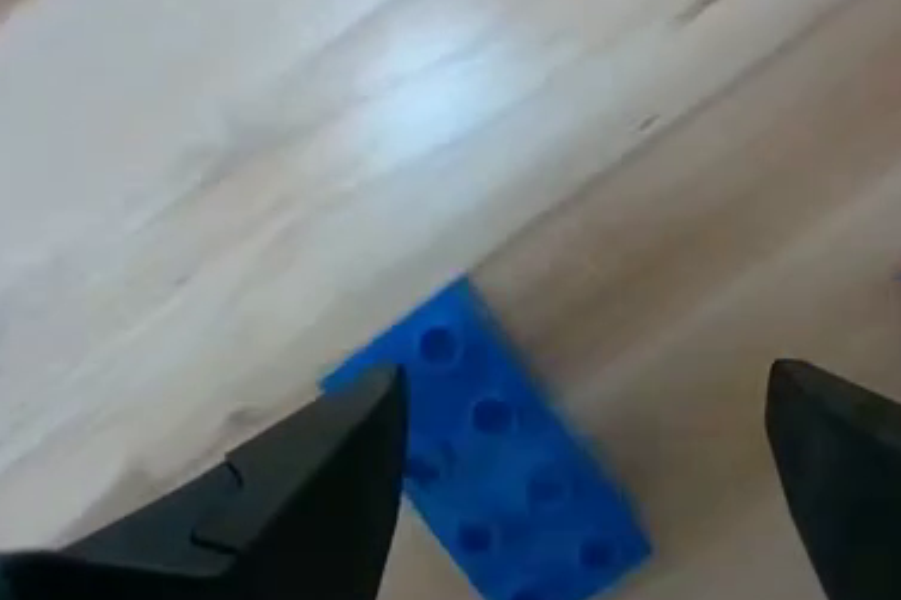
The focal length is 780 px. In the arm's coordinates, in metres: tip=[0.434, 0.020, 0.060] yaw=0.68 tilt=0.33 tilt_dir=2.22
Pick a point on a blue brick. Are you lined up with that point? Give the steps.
Blue brick: pixel (495, 460)
Where the gripper would land: (561, 354)
Gap right in the image ≈ -0.014 m
Gap up in the image ≈ -0.019 m
Image right, in the arm's axes = (cos(yaw), sin(yaw)) = (cos(0.68), sin(0.68)) = (0.778, 0.629)
Image up, in the arm's axes = (-sin(yaw), cos(yaw)) = (-0.629, 0.778)
Move = gap right × image right + gap up × image up = -0.014 × (0.778, 0.629) + (-0.019) × (-0.629, 0.778) = (0.001, -0.024) m
Target = tip + move = (0.434, 0.020) + (0.001, -0.024) = (0.435, -0.004) m
Distance to move = √(0.001² + (-0.024)²) = 0.024 m
Lined up (within 0.02 m)? 0.024 ≥ 0.02, so no
